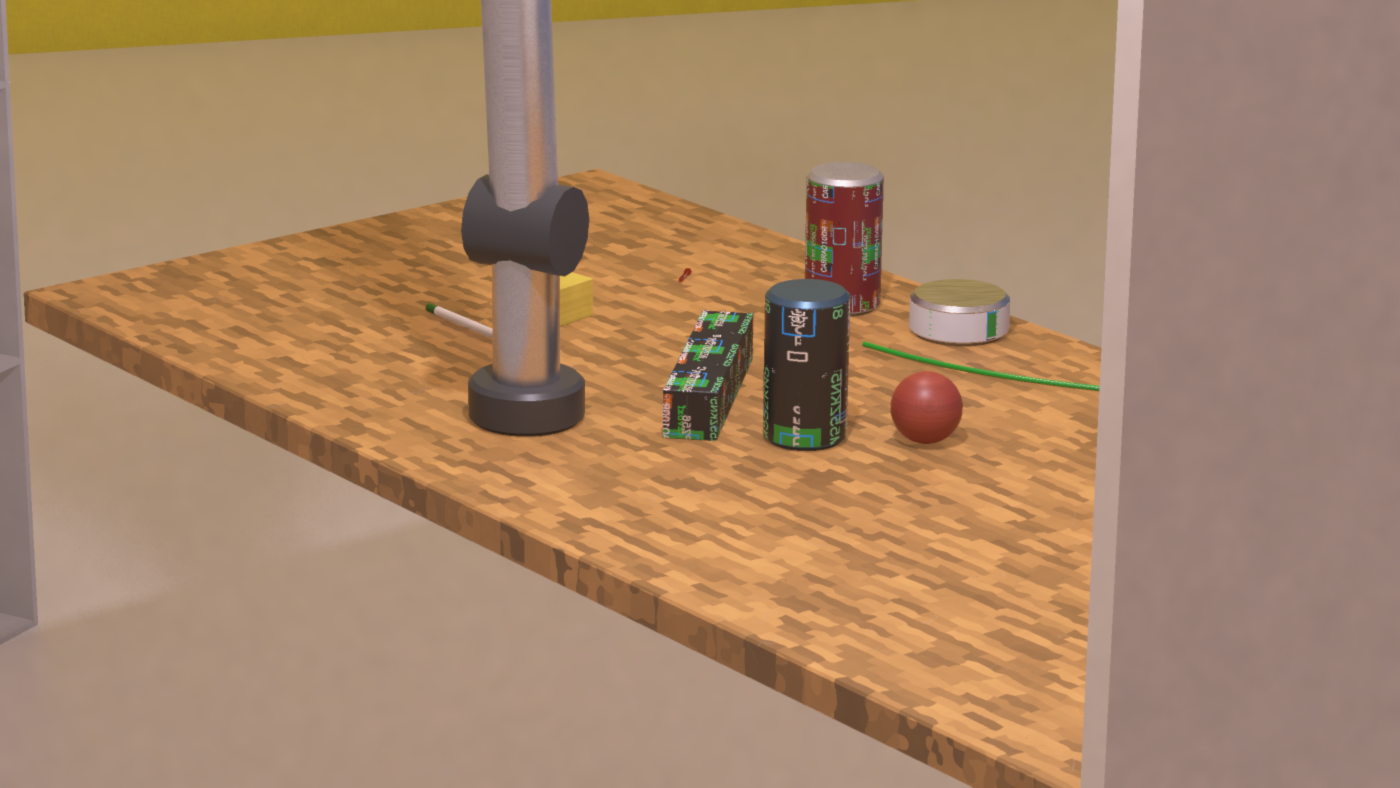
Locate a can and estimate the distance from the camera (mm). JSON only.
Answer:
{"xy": [846, 230], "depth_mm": 3216}

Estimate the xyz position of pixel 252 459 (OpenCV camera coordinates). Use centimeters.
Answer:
(-55.3, 8.1, 465.7)

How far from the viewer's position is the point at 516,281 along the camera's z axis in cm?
293.0

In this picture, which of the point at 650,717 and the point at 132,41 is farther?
the point at 132,41

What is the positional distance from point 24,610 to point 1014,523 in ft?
5.526

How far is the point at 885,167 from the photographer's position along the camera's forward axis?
5.918 meters

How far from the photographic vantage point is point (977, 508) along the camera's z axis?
2818mm

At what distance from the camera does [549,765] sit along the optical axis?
3.831m

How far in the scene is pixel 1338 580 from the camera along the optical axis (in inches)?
94.96

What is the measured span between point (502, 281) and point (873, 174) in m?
0.429

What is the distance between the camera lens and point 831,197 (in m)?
3.209

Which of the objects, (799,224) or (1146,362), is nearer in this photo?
(1146,362)

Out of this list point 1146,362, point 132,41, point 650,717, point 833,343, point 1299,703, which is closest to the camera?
point 1146,362

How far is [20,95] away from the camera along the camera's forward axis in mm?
6274

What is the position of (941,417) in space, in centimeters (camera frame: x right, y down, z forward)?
(18.7, 1.8, 291.9)

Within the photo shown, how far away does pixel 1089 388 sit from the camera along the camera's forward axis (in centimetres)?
307.0

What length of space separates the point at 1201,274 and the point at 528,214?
789 mm

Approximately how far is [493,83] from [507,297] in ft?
0.568

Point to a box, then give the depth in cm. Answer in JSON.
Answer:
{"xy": [708, 376], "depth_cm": 297.1}
